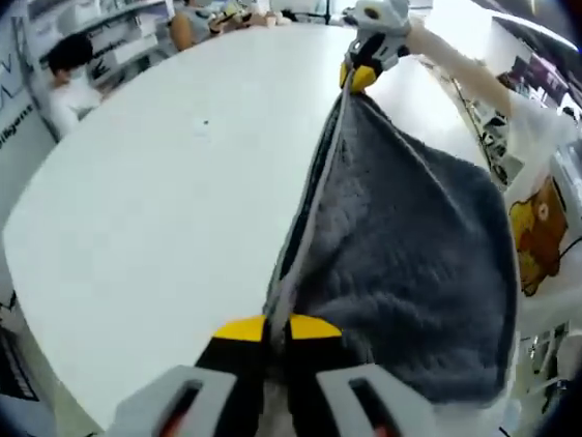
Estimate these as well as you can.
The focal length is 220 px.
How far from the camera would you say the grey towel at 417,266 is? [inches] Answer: Maybe 7.0 in.
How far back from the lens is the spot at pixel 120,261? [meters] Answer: Its depth is about 0.202 m.
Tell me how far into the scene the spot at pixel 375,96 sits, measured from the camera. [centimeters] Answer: Depth: 44.4 cm.
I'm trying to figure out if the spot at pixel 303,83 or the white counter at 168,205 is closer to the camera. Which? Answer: Going with the white counter at 168,205.
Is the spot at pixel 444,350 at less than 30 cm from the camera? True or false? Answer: true
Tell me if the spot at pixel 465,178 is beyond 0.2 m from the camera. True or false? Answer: true
